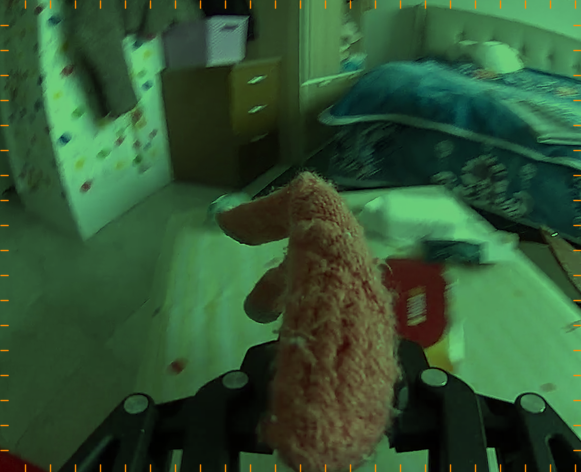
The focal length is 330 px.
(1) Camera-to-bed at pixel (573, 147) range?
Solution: ~43.9 centimeters
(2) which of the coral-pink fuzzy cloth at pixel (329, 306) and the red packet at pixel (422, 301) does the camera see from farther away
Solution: the red packet
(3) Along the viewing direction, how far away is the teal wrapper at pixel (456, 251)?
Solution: ~33.9 centimeters
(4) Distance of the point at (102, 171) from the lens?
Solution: ~124.1 centimeters
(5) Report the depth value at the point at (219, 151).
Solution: ~145.0 centimeters
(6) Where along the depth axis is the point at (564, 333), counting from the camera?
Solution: ~23.6 centimeters
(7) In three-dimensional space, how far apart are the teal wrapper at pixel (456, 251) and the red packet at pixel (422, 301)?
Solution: ~8.9 centimeters
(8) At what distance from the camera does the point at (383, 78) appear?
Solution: ~56.3 centimeters
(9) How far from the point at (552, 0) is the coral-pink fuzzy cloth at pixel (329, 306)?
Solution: ~301.6 centimeters
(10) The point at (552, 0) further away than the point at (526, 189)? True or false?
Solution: true
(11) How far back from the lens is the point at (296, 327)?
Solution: ~7.9 centimeters
